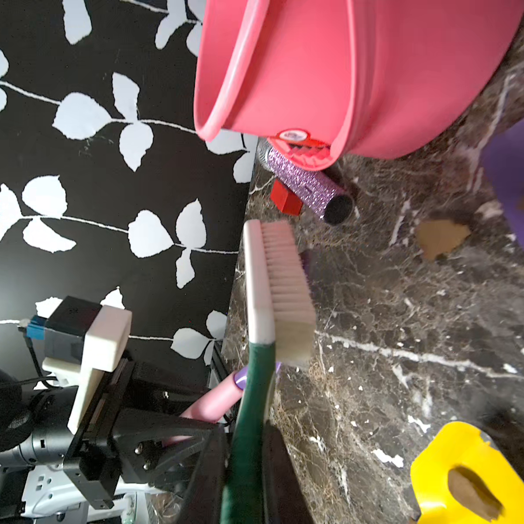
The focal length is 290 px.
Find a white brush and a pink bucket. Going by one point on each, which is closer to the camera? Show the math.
White brush: at (280, 291), depth ≈ 12.5 cm
Pink bucket: at (393, 90), depth ≈ 18.6 cm
Comparison: 12.5 < 18.6
Closer to the camera: white brush
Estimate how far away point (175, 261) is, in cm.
68.8
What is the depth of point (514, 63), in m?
0.191
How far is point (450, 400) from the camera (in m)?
0.204
